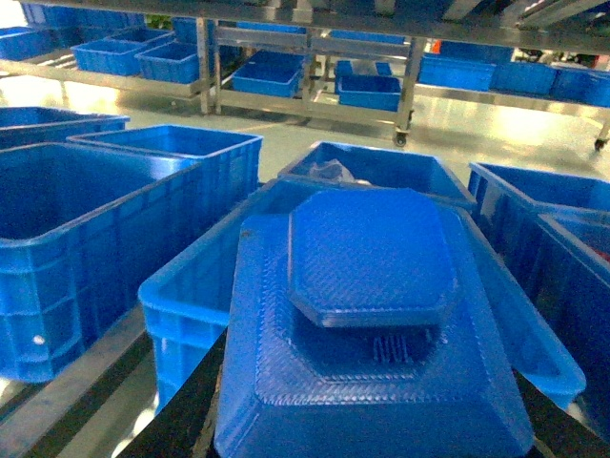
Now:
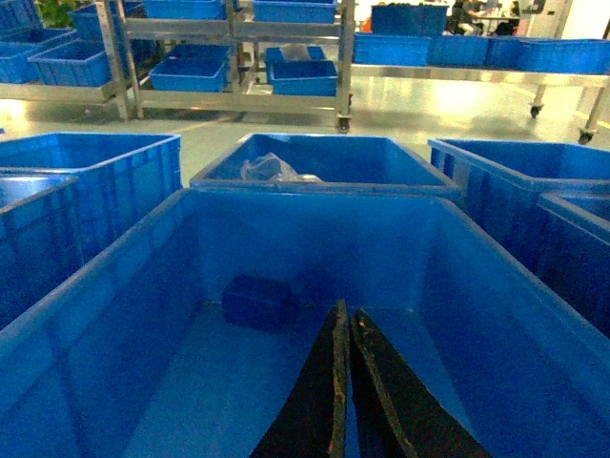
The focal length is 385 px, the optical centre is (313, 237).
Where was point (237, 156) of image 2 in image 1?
[309, 159]
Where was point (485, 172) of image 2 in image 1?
[505, 194]
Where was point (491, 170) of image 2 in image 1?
[509, 193]
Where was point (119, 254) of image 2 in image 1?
[244, 213]
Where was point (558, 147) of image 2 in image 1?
[589, 182]
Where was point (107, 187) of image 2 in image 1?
[213, 172]
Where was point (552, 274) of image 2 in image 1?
[538, 275]
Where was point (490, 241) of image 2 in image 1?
[481, 237]
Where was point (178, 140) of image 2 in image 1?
[260, 141]
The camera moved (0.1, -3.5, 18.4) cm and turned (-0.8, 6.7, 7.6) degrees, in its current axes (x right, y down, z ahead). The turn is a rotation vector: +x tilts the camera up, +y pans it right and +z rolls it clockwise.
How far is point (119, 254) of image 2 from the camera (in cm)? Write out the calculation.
Same point in image 1: (244, 213)
Lens distortion: small
With the camera's turn undone = (244, 213) rotated by (0.8, -6.7, -7.6) degrees = (193, 219)
Disparity in x = 193 - 119 = 74 px
Pixels from centre = 193 - 313 = -120 px
Depth = (focal length * move right - pixels from centre * move ahead) / disparity = (385 * 0.1 - (-120) * 18.4) / 74 = (38.5 - (-2208)) / 74 = 2246.5 / 74 = 30.4 cm
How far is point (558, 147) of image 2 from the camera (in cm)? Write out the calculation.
Same point in image 1: (589, 182)
Lens distortion: small
With the camera's turn undone = (589, 182) rotated by (0.8, -6.7, -7.6) degrees = (517, 150)
Disparity in x = 517 - 558 = -41 px
Pixels from centre = 517 - 313 = 204 px
Depth = (focal length * move right - pixels from centre * move ahead) / disparity = (385 * 0.1 - 204 * 18.4) / (-41) = (38.5 - 3753.6) / (-41) = -3715.1 / (-41) = 90.6 cm
